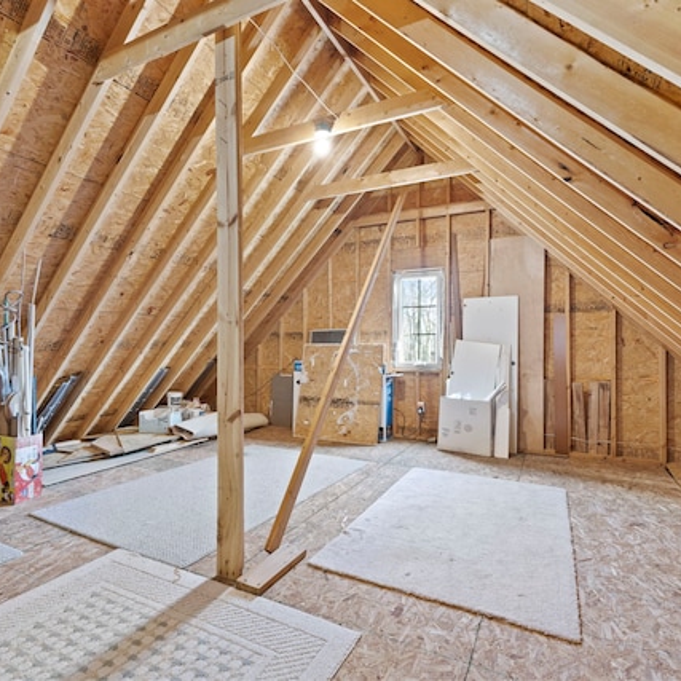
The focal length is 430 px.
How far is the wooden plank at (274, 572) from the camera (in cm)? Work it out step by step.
Edges: (244, 591), (297, 546)
True span ~ 37.2 cm
Apparent span = sqrt((297 - 244)**2 + (591 - 546)**2) = 70 px
Depth = focal length * true span / apparent span = 430 * 37.2 / 70 = 228.5 cm
